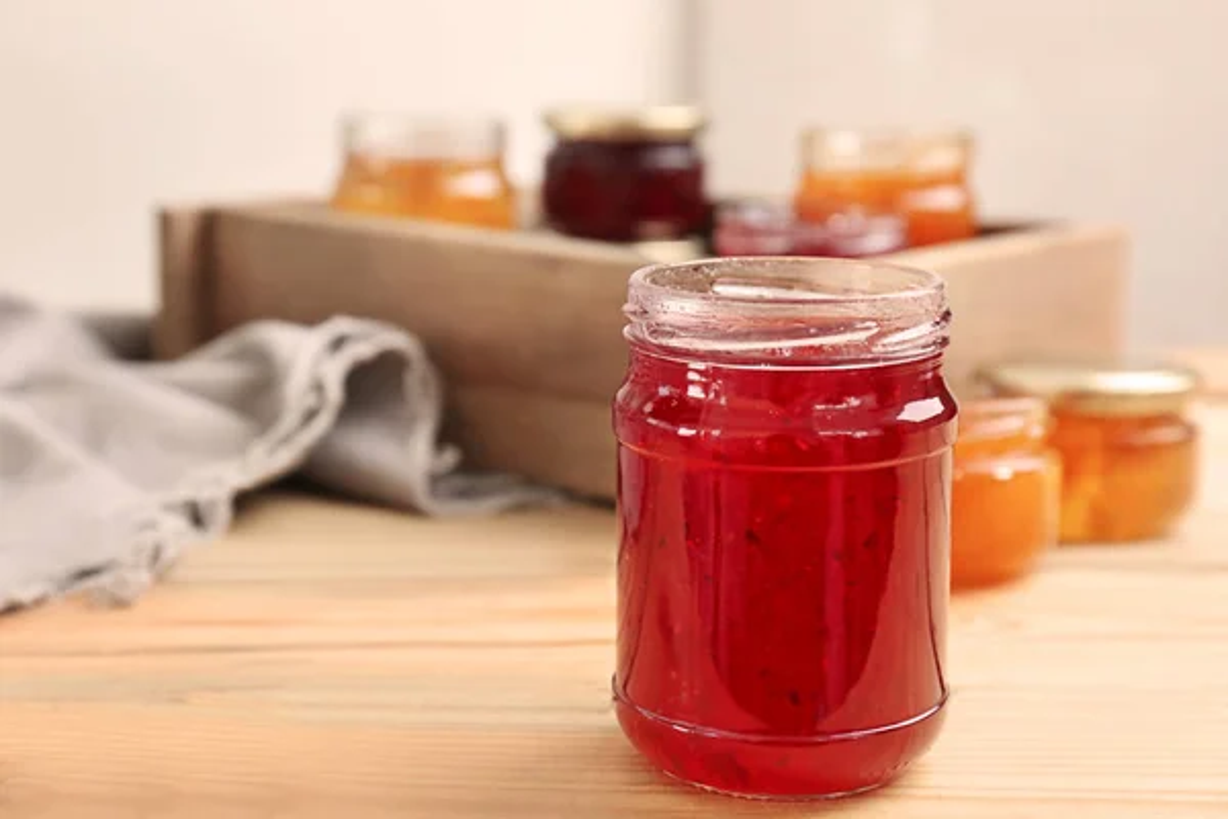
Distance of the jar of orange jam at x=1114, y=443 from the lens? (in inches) Estimated at 33.0 inches.
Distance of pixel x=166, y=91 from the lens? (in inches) Estimated at 42.7 inches.
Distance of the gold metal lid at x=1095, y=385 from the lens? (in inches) Estimated at 32.9 inches.
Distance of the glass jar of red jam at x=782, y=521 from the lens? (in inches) Estimated at 24.9 inches.
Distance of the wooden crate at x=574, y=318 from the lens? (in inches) Estimated at 34.2 inches.
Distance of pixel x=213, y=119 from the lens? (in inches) Estimated at 43.5 inches.
